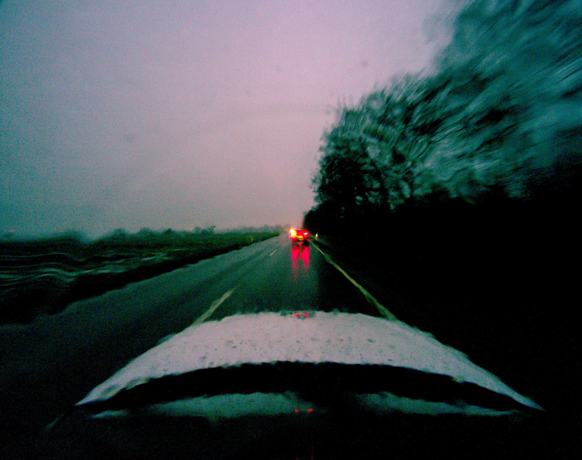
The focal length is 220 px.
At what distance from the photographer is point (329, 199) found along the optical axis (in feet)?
105

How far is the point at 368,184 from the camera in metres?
19.4

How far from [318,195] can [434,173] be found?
2419cm

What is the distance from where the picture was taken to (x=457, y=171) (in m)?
9.81

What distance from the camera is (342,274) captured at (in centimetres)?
759

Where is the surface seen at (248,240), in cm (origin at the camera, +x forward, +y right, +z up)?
(2845, -603, -153)

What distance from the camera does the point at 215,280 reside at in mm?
6739

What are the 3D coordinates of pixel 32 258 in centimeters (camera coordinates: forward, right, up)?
(2726, -3281, -368)

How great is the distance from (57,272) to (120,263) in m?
4.27

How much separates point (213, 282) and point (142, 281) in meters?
2.97

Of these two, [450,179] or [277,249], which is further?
[277,249]

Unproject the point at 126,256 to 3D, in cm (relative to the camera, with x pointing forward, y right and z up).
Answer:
(2550, -1979, -324)

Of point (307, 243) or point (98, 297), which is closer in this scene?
point (98, 297)

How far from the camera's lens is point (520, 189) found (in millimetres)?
7951

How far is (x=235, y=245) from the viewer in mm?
24498

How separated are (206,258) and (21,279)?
12.9 meters

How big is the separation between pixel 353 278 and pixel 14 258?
4370 centimetres

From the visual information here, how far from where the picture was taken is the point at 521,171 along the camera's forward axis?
7.21 meters

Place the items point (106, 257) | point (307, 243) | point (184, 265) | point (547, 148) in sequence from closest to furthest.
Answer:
point (547, 148) < point (184, 265) < point (307, 243) < point (106, 257)

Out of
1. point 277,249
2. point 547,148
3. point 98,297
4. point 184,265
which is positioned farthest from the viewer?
point 277,249

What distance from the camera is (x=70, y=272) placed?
16553 millimetres

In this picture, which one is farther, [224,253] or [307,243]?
[307,243]

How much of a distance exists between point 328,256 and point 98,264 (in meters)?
21.4
